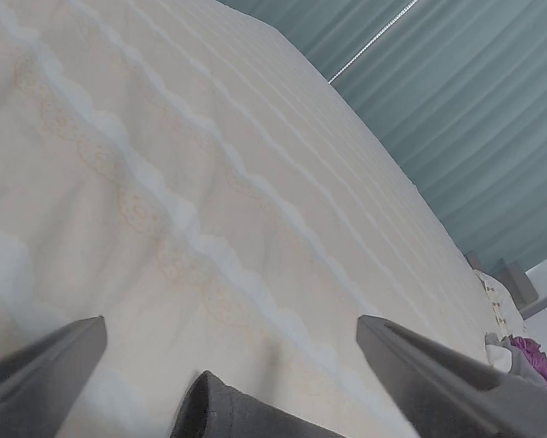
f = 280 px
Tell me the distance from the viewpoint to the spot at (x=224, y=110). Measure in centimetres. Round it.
23cm.
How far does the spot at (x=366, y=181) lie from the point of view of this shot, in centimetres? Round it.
48cm.
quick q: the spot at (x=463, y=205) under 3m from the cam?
Yes.
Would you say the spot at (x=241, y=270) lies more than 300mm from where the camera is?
No.
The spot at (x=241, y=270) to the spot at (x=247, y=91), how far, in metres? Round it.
0.24m.
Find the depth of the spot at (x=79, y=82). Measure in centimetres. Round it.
12cm.
